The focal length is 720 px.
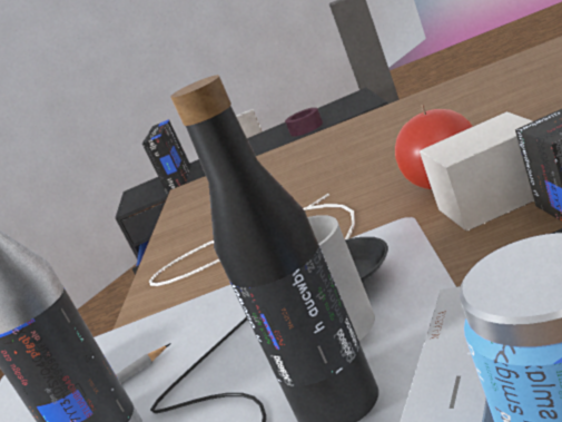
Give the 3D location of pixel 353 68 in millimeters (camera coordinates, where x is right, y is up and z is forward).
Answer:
(275, 538, 2761)

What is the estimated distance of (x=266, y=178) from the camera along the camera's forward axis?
420 millimetres

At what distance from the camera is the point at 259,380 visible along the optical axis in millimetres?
548

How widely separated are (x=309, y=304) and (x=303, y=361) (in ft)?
0.125

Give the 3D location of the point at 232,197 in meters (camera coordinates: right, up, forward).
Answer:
(-0.028, 0.007, 0.412)

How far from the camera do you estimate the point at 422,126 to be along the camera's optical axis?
71.2cm

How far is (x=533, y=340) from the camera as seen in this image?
274mm

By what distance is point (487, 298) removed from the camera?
0.964 feet

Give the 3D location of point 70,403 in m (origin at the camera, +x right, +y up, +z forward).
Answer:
(-0.150, -0.137, 0.507)

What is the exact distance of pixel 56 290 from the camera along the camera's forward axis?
1.660ft

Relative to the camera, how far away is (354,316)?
539 millimetres

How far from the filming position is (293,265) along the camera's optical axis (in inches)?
16.49

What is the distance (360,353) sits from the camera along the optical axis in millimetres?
460
